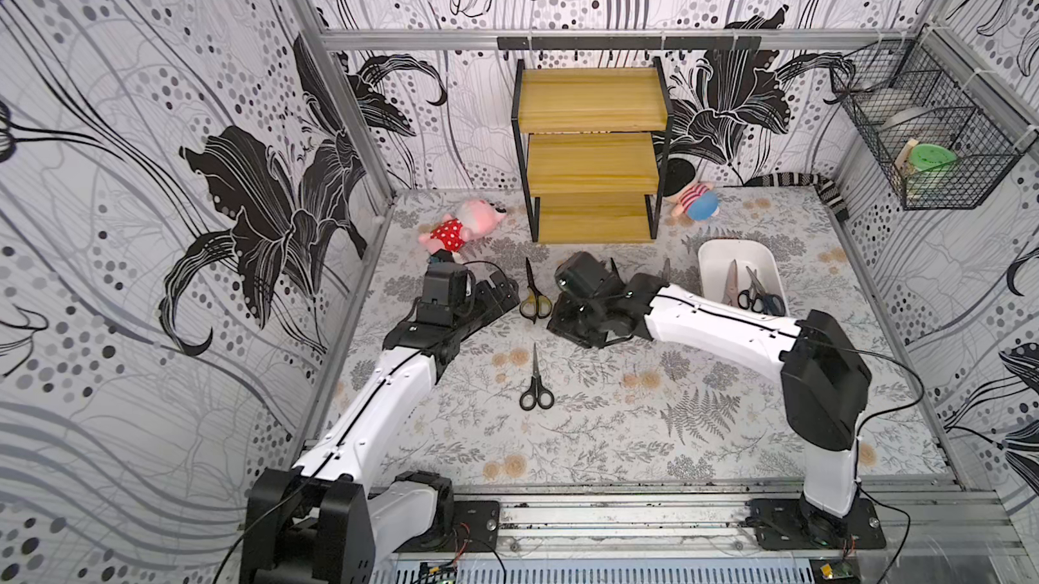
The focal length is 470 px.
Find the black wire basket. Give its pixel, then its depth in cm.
(933, 125), 80.2 cm
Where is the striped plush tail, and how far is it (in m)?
(826, 186), 1.234 m
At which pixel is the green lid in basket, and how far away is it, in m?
(923, 157), 0.810 m
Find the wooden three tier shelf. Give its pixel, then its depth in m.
(591, 139), 1.134 m
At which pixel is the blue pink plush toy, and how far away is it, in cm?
(699, 202), 113.8 cm
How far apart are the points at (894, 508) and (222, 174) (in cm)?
108.1
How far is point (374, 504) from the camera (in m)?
0.553
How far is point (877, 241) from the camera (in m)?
1.106
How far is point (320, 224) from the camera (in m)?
0.983
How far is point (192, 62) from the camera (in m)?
0.652
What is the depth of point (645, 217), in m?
1.178
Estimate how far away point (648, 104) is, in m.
0.936
